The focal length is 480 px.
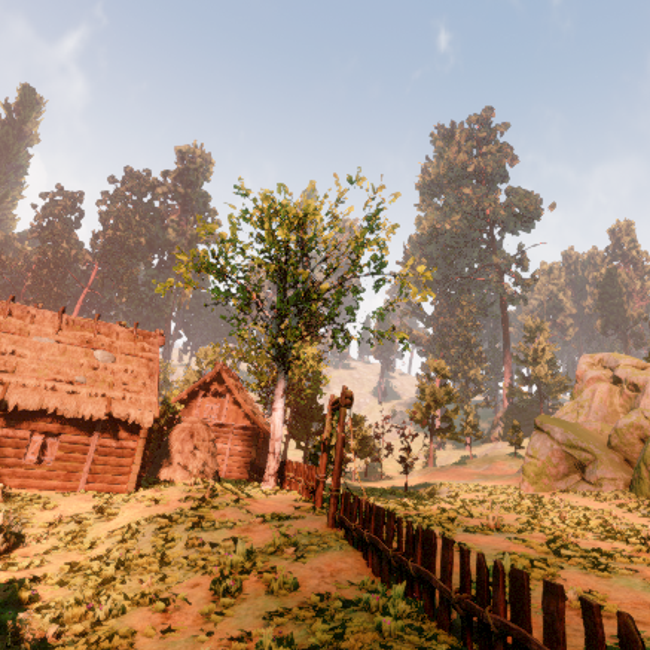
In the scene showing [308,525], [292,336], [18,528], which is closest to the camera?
[308,525]

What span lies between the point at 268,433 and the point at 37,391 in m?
18.2

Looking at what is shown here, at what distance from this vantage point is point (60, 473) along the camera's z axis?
21.5 meters

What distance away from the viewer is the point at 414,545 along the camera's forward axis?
30.1 ft

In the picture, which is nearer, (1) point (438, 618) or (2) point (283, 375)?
(1) point (438, 618)

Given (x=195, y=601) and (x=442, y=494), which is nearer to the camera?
(x=195, y=601)

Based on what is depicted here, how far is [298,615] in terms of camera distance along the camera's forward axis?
8.62 m

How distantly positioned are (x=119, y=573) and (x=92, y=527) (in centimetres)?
482

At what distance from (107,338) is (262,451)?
18525 mm

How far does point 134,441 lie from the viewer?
908 inches

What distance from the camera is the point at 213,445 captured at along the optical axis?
25.8 meters

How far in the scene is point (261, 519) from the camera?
48.2 feet

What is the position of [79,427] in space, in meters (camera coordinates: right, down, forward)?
(-10.72, 4.34, 21.98)

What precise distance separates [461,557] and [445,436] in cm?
4499

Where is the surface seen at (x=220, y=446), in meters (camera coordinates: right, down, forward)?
(-7.61, 8.74, 36.80)

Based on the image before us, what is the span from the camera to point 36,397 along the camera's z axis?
2097 centimetres

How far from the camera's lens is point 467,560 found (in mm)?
7241

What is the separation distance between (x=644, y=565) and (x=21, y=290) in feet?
294

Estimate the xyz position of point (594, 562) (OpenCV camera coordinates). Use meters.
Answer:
(6.29, 5.45, 11.59)

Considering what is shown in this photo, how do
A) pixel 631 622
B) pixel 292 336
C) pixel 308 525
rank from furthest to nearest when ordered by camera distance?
1. pixel 292 336
2. pixel 308 525
3. pixel 631 622

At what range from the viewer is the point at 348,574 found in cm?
1068

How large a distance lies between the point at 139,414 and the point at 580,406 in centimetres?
3714

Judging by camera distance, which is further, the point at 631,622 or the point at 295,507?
the point at 295,507
